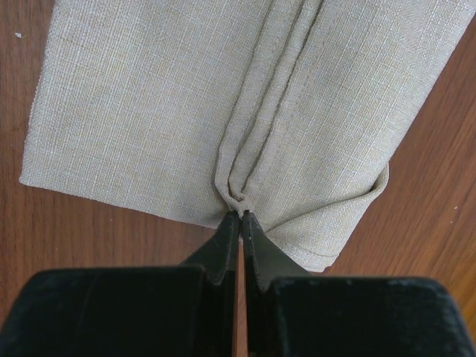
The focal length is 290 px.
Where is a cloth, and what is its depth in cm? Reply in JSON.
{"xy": [179, 111], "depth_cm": 13.6}
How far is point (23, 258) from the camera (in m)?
0.153
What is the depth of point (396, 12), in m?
0.125
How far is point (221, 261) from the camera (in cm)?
8.4
